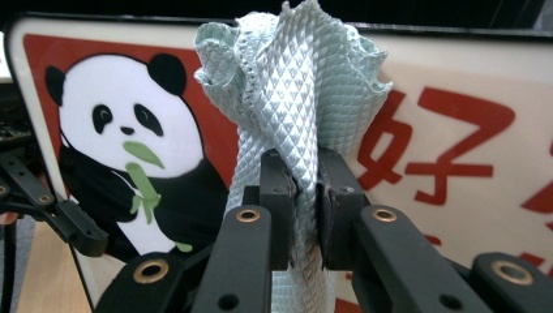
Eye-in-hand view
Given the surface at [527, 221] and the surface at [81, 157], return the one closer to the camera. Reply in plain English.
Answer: The surface at [527, 221], it seems.
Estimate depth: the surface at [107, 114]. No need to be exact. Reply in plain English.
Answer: Approximately 14 cm.
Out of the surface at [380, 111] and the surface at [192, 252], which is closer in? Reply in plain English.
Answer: The surface at [380, 111] is closer to the camera.
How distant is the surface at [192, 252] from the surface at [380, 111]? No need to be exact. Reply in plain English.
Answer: Estimated: 13 cm.
